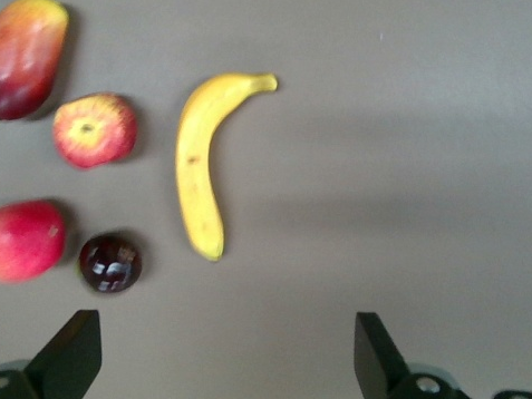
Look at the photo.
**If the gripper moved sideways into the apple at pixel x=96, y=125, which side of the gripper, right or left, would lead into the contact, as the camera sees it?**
left

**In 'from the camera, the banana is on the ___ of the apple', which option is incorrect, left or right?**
left

